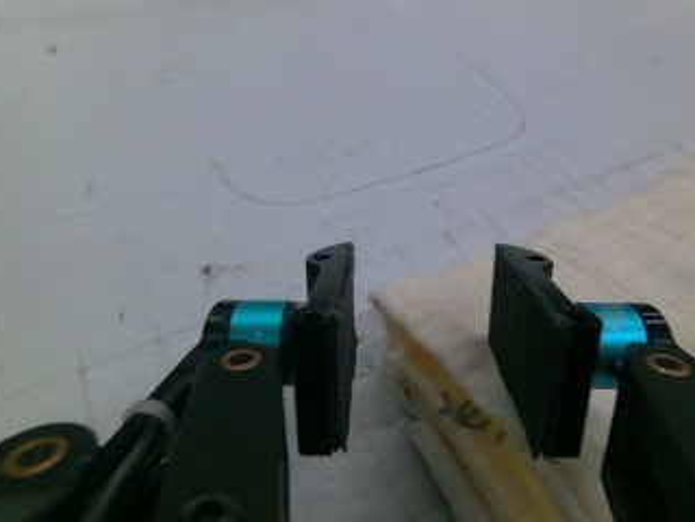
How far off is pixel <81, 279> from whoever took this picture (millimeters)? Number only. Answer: 147
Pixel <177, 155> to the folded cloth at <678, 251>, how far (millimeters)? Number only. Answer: 195
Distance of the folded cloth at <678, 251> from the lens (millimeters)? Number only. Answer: 170
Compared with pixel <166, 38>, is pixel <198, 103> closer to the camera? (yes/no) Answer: Yes.
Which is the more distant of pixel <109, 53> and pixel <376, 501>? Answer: pixel <109, 53>
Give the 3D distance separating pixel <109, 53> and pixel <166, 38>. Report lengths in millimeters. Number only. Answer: 28
